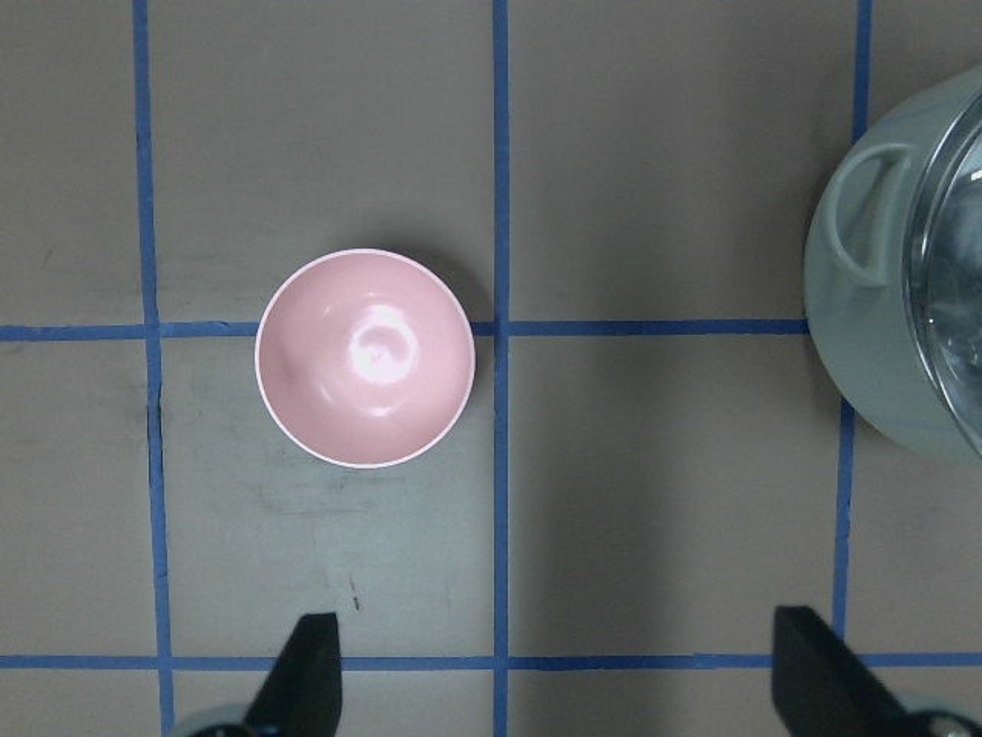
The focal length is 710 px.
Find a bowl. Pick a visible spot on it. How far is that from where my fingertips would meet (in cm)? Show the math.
Where the fingertips would meet: at (549, 625), depth ≈ 16.0 cm
Bowl: at (362, 338), depth ≈ 48.0 cm
Forward = object depth - fingertip depth = 48.0 - 16.0 = 32.0 cm
Right of the fingertips ≈ -10.3 cm
Down from the fingertips ≈ -7.8 cm
Total distance = √(forward² + right² + down²) = √(32.0² + (-10.3)² + (-7.8)²) = 34.5 cm
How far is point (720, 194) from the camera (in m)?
0.48
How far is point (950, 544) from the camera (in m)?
0.50
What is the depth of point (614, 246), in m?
0.48
